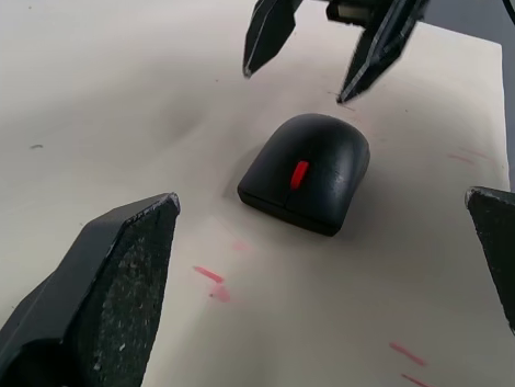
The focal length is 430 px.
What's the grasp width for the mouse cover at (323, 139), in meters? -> 0.059 m
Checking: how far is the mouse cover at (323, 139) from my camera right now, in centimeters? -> 25.2 cm
